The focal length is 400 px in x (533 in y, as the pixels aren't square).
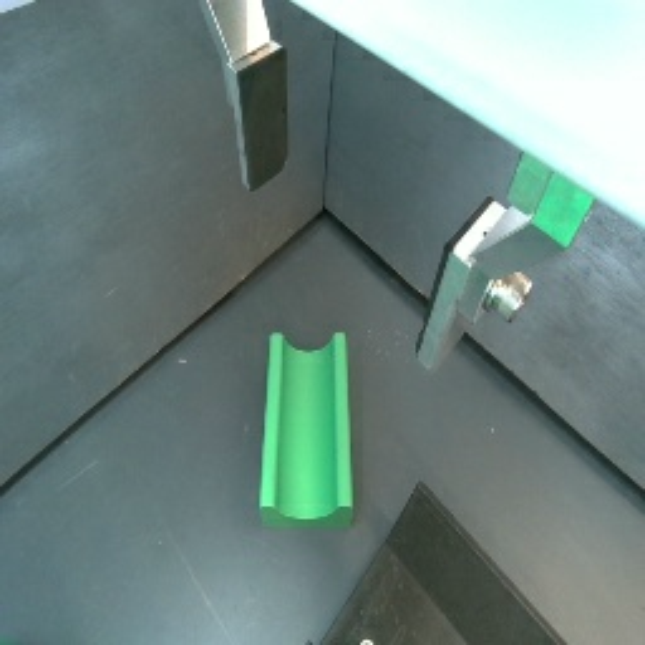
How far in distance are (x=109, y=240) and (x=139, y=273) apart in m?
0.029

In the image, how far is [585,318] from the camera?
29.5 cm

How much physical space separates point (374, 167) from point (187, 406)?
0.238 m

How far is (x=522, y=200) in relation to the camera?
0.098 metres

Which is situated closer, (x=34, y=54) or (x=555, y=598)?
(x=555, y=598)

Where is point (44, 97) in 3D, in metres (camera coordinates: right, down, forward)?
(-0.196, -0.124, 0.282)

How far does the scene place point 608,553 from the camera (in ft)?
0.872

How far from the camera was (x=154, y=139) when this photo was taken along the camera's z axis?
0.321 meters

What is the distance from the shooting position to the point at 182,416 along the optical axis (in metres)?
0.311

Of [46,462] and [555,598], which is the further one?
[46,462]

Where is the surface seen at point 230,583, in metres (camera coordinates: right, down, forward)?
(-0.055, 0.127, 0.257)

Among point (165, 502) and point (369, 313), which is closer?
point (165, 502)

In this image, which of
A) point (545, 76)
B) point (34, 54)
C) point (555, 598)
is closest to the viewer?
point (545, 76)

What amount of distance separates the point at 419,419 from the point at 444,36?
0.872 feet

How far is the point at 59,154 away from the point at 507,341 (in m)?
0.362

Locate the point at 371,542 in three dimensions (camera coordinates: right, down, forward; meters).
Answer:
(0.039, 0.112, 0.269)

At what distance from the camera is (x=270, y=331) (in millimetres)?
350

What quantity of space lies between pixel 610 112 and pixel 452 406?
27.8 cm

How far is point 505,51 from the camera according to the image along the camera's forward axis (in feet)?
0.214

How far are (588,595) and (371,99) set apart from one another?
13.67 inches

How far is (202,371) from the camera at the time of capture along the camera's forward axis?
33.0 centimetres

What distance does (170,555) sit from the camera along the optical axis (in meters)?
0.265

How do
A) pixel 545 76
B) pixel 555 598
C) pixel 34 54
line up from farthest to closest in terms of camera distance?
1. pixel 34 54
2. pixel 555 598
3. pixel 545 76
